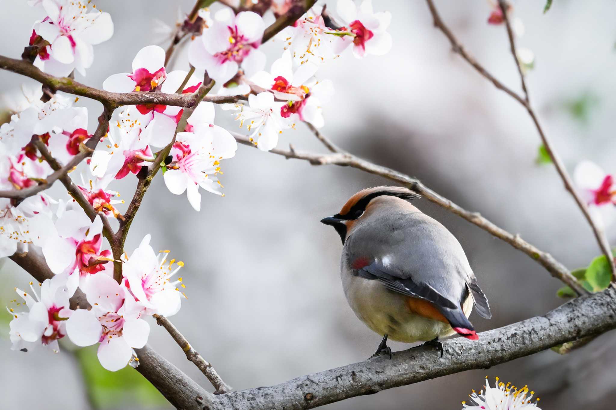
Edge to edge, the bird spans 8.5 centimeters.
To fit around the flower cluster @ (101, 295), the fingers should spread 8.4 centimeters.
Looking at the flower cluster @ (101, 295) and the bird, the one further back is the bird.
